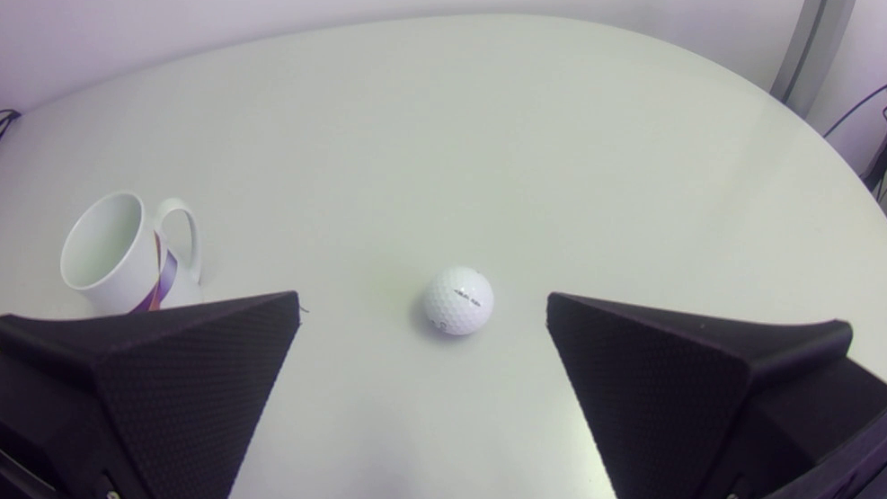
Query: Which would be the incorrect pick if the instruction was 'take the one on the right in this view', the white golf ball or the cup?
Result: The cup.
Query: If you edit the photo so the white golf ball and the cup trade places, would the cup then be on the left or right of the white golf ball?
Result: Right.
